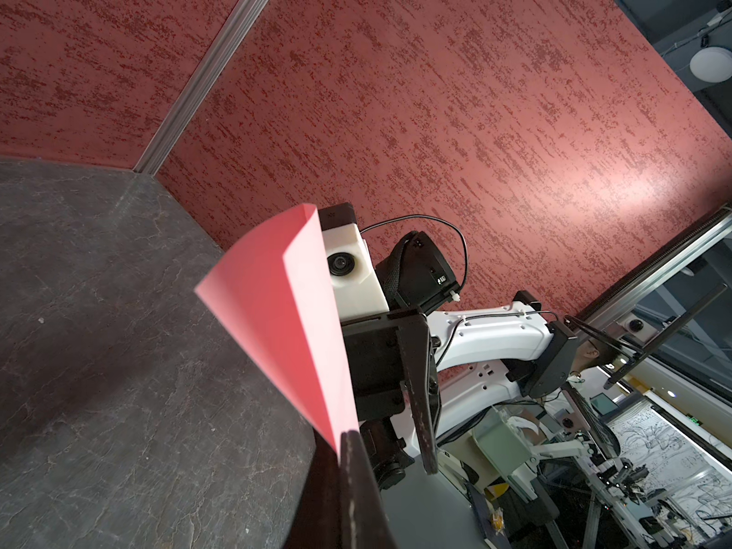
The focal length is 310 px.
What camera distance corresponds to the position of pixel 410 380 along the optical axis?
0.613ft

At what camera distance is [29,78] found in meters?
0.425

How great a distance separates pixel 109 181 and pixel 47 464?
54.1 cm

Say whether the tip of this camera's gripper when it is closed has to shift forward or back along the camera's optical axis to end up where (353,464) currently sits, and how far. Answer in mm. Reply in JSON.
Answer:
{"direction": "back", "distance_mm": 17}

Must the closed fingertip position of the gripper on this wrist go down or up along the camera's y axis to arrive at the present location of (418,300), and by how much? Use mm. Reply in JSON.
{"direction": "up", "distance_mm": 27}

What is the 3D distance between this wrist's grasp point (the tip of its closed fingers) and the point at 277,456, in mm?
462

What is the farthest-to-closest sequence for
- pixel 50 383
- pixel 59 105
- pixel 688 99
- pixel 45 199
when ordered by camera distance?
pixel 688 99, pixel 59 105, pixel 45 199, pixel 50 383

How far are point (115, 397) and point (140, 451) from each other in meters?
0.069

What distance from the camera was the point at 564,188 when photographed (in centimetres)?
72.2

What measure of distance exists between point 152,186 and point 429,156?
2.198 ft

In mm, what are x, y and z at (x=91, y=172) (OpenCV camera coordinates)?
(-559, -194, 576)

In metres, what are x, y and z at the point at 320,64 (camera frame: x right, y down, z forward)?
(-0.107, -0.449, 0.694)

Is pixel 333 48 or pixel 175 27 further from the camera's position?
pixel 333 48

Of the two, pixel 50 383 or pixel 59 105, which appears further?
pixel 59 105

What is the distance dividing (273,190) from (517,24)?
62.2cm

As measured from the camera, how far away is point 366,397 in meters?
0.233

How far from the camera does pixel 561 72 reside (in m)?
0.675

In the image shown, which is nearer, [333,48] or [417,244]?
[417,244]

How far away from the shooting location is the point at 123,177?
0.648 meters

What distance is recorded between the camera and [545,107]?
69.0 centimetres

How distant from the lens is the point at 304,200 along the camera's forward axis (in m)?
0.759

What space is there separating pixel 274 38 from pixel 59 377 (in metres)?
0.732

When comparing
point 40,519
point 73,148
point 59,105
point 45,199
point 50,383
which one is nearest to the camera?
point 40,519

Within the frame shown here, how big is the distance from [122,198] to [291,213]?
71.9cm

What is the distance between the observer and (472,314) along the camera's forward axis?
1.347 feet

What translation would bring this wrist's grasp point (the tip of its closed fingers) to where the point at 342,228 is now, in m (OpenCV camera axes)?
(-0.007, -0.076, 0.090)

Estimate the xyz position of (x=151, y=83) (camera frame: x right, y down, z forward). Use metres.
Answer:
(-0.454, -0.379, 0.609)
